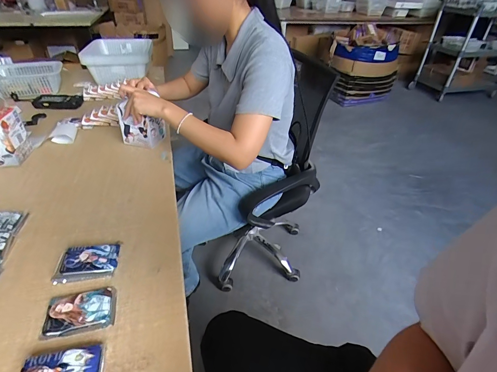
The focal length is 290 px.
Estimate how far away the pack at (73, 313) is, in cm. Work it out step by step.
Endpoints: (44, 320), (115, 305)
Actual size ≈ 10.7 cm
Size in the image = sqrt((115 - 44)^2 + (320 - 305)^2) = 73 px
Distance from the camera = focal length * actual size / size in the image = 290 * 10.7 / 73 = 42.5 cm
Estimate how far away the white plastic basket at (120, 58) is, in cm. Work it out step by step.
Endpoints: (78, 56), (151, 54)
Actual size ≈ 34.9 cm
Size in the image = sqrt((151 - 78)^2 + (56 - 54)^2) = 73 px
Distance from the camera = focal length * actual size / size in the image = 290 * 34.9 / 73 = 138.6 cm
